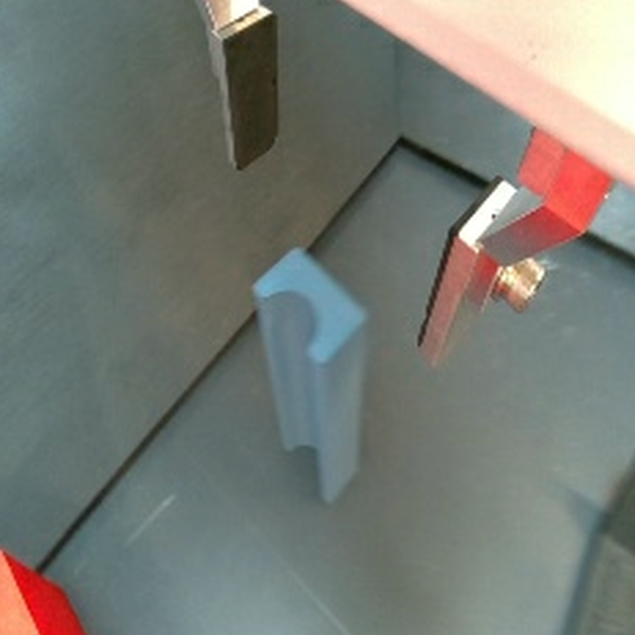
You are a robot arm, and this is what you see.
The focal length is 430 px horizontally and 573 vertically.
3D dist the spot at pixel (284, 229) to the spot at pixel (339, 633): 18.4 cm
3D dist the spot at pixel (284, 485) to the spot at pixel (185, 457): 5.8 cm
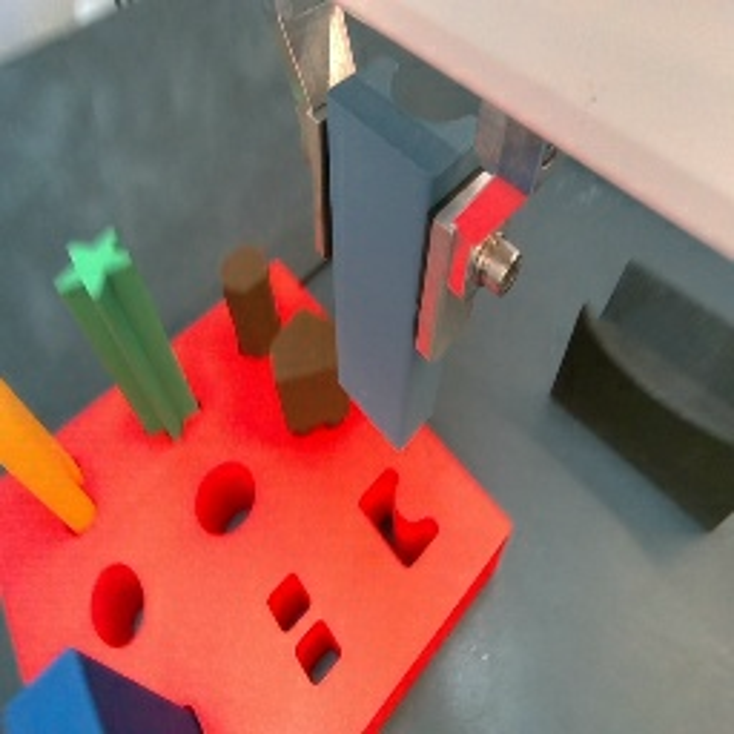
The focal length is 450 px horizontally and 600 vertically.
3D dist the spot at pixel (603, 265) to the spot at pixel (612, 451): 14.9 cm
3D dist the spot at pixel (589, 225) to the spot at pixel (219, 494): 38.2 cm
